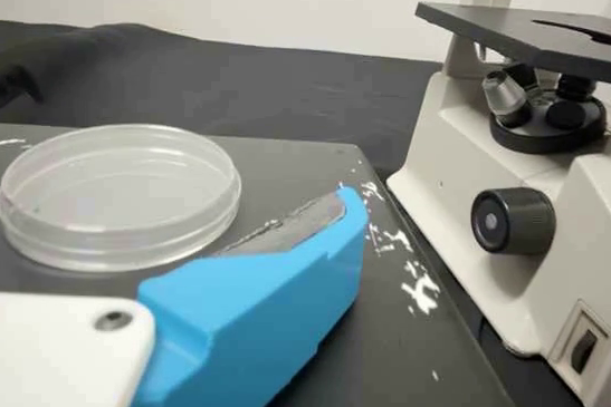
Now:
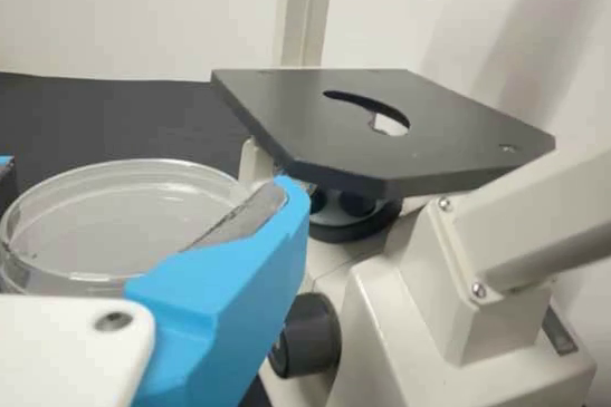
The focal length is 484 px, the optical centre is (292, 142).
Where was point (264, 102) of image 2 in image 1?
[481, 20]
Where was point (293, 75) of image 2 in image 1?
[492, 9]
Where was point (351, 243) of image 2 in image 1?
[554, 154]
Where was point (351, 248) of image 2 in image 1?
[556, 157]
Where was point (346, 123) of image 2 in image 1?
[569, 37]
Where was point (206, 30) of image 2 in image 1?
[353, 1]
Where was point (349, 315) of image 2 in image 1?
[568, 201]
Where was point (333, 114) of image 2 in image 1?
[551, 31]
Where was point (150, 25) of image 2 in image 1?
out of view
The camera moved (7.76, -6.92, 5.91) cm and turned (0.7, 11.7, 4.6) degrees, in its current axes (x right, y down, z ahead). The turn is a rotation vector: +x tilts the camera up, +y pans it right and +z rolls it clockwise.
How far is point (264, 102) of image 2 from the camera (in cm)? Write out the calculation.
Same point in image 1: (481, 20)
Lens distortion: small
Corrected for the turn = (481, 20) rotated by (-0.7, -11.7, -4.6) degrees = (364, 23)
Parallax in x = 364 - 264 = 100 px
Pixels from centre = 364 - 292 = 72 px
Depth = (focal length · move right - pixels from centre · move ahead) / parallax = (484 · 7.76 - 72 · 5.91) / 100 = (3755.84 - 425.52) / 100 = 3330.32 / 100 = 33.3 cm
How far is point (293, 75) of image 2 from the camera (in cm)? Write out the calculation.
Same point in image 1: (492, 9)
Lens distortion: small
Corrected for the turn = (492, 9) rotated by (-0.7, -11.7, -4.6) degrees = (373, 12)
Parallax in x = 373 - 293 = 80 px
Pixels from centre = 373 - 292 = 81 px
Depth = (focal length · move right - pixels from centre · move ahead) / parallax = (484 · 7.76 - 81 · 5.91) / 80 = (3755.84 - 478.71) / 80 = 3277.13 / 80 = 41.0 cm
